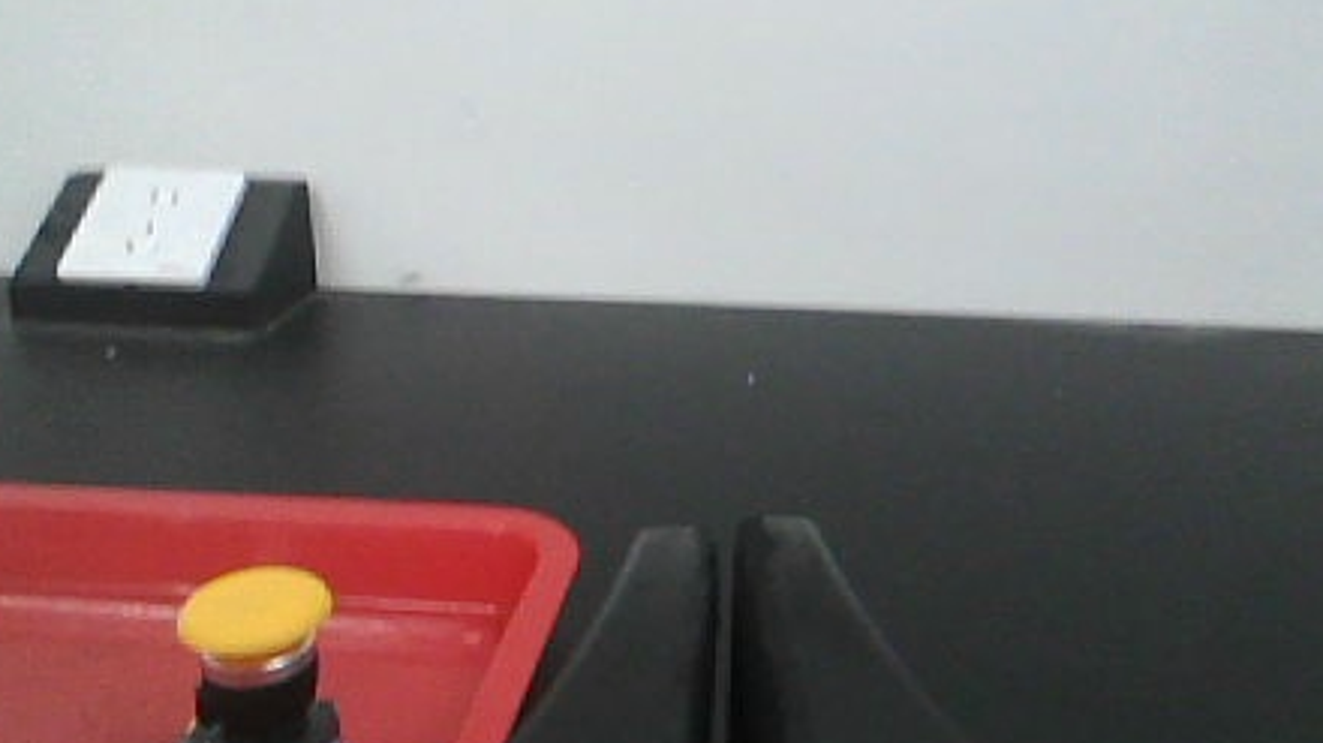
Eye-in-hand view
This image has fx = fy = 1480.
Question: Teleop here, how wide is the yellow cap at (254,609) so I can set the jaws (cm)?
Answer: 3.8 centimetres.

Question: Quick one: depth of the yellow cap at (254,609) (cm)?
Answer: 39.0 centimetres.

